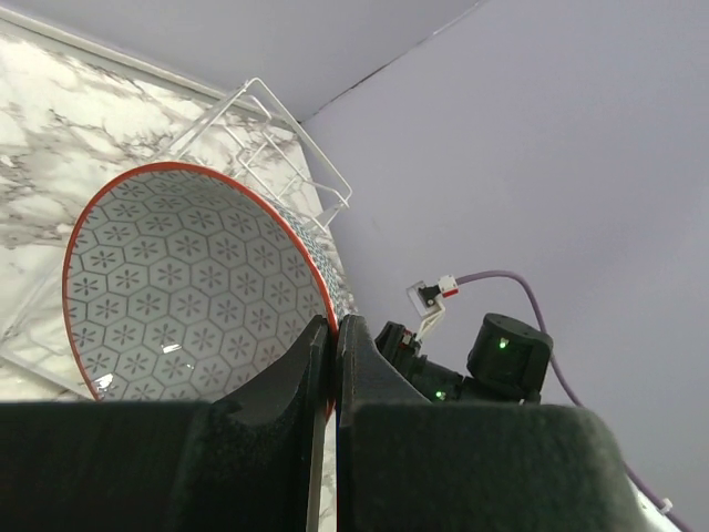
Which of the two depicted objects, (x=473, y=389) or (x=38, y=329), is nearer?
(x=38, y=329)

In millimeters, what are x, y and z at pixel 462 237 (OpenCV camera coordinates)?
(179, -59, 750)

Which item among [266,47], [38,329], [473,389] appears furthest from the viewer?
[266,47]

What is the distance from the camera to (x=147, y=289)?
175 mm

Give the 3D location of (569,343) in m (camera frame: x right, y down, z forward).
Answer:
(0.330, 0.111, 0.674)

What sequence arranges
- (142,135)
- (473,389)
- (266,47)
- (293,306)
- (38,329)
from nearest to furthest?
(293,306) → (38,329) → (473,389) → (142,135) → (266,47)

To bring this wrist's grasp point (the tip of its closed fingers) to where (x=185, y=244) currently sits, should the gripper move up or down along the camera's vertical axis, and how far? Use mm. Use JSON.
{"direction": "up", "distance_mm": 29}

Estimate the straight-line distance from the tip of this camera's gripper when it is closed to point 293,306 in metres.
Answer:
0.03

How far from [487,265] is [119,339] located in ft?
2.11

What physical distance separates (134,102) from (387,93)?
443mm

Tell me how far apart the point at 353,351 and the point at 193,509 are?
0.08 metres

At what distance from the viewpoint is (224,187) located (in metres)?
0.15

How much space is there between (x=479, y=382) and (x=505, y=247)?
34.8cm

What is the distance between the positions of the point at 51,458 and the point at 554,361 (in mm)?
744

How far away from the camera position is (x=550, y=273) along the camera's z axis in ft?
2.24

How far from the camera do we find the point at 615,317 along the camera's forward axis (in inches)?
25.18

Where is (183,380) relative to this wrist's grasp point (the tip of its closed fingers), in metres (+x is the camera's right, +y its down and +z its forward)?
(-0.064, 0.026, 0.027)

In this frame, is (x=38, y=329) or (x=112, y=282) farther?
(x=38, y=329)

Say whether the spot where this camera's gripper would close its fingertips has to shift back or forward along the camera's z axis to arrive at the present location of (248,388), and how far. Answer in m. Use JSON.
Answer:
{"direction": "back", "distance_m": 0.064}

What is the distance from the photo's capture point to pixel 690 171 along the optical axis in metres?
0.58

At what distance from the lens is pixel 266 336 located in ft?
0.58

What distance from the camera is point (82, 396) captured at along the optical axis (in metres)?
0.37

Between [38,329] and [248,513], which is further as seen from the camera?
[38,329]

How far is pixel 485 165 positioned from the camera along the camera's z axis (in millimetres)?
723

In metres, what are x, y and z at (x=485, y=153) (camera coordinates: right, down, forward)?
(0.212, -0.197, 0.722)

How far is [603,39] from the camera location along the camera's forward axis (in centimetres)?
62.5

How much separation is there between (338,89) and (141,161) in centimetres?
44.2
